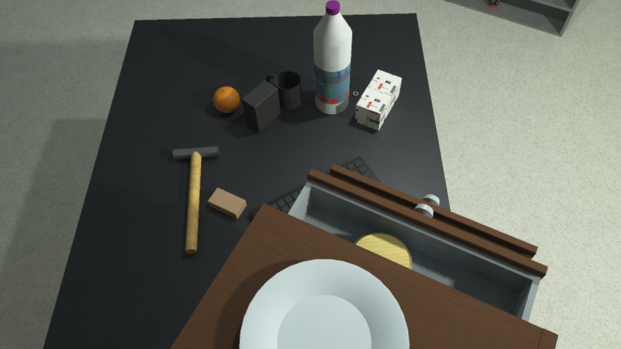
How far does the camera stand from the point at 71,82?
7.722 ft

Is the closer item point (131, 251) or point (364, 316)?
point (364, 316)

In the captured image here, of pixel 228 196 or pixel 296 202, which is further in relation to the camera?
pixel 228 196

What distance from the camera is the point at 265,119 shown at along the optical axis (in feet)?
4.13

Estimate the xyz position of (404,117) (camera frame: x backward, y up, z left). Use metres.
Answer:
(-1.288, 0.148, -0.242)

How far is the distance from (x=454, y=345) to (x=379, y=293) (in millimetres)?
97

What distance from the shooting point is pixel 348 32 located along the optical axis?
1.11 m

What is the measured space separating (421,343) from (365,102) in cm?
77.0

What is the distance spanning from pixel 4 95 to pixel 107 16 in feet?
2.12

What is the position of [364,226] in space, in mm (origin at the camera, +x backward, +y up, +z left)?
(-722, -76, -78)

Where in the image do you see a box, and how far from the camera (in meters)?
(261,106), 1.212 meters

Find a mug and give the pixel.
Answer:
[287, 82]

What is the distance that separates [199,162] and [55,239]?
103.8 centimetres

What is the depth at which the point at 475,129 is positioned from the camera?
2.13 m

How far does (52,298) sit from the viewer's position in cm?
178.5

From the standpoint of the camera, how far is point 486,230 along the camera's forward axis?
2.414 ft

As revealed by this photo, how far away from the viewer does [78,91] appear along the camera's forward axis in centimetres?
232.1

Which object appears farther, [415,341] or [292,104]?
[292,104]

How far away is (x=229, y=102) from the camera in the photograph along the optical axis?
4.156ft
